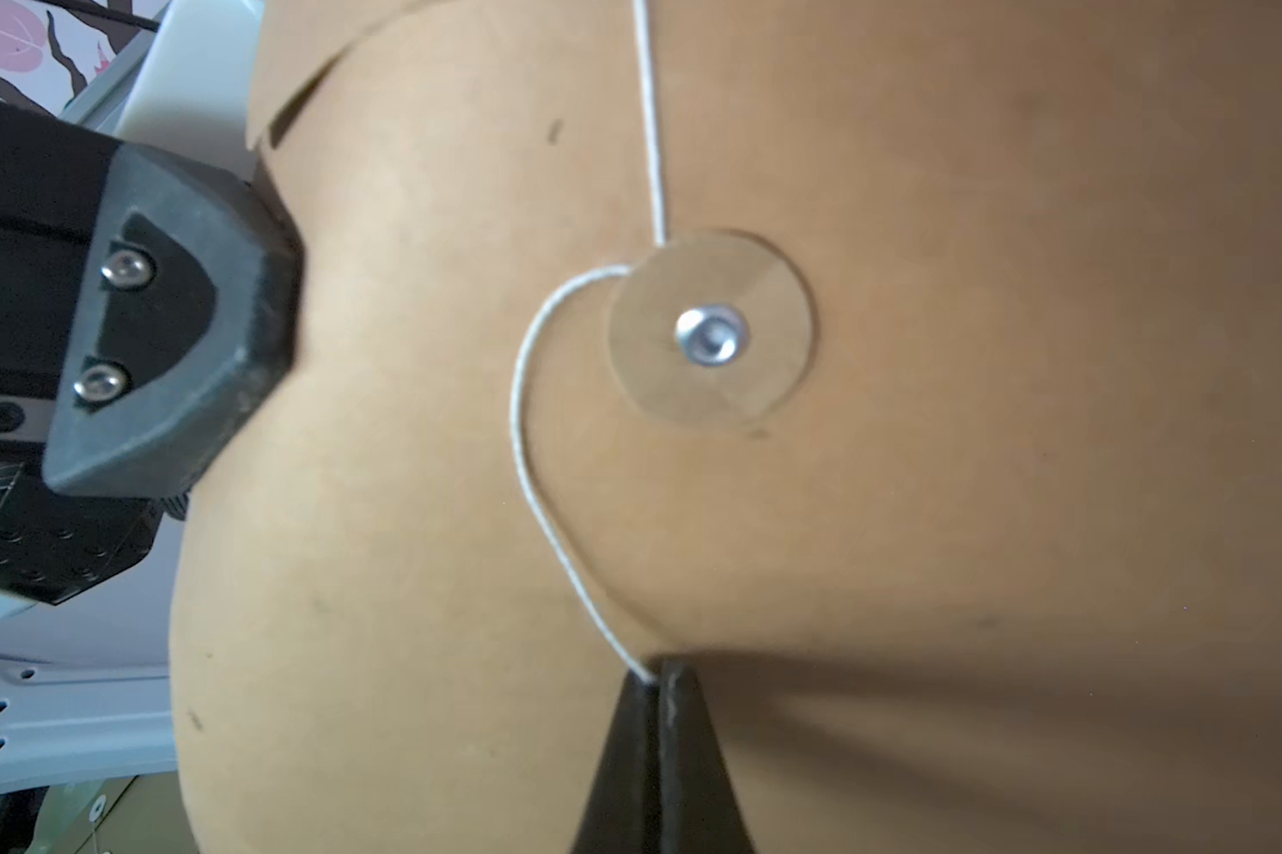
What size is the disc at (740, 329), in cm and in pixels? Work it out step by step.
Physical size ≈ 2.6 cm
Edge pixels: (608, 329), (814, 329)
Size in the image = 814 - 608 = 206 px
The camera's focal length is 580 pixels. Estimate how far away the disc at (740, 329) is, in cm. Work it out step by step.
Depth = focal length × physical size / size in the image = 580 × 2.6 / 206 = 7.3 cm
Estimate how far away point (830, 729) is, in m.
0.09
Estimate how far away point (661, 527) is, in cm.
8.2
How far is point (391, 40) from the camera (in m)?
0.07
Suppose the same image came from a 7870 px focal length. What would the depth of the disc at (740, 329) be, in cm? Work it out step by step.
Depth = focal length × physical size / size in the image = 7870 × 2.6 / 206 = 99.3 cm
